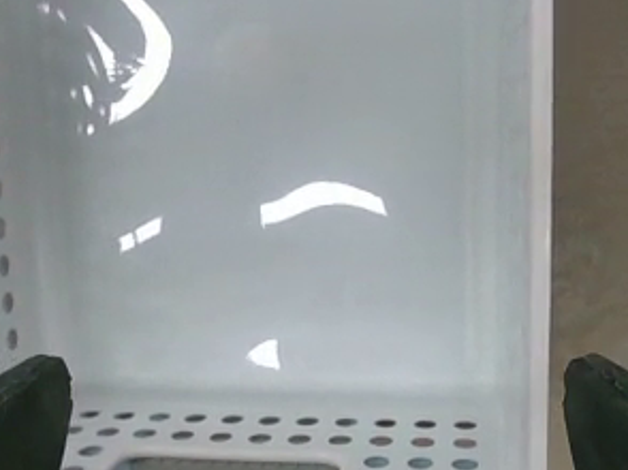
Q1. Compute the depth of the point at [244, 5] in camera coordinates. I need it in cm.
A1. 33.1 centimeters

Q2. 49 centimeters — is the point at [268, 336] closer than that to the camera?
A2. yep

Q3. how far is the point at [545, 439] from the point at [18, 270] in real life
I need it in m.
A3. 0.213 meters

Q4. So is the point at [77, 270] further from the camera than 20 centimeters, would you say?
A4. yep

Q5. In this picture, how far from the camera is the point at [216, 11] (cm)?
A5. 33.3 centimeters

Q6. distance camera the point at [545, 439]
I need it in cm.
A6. 24.0 centimeters

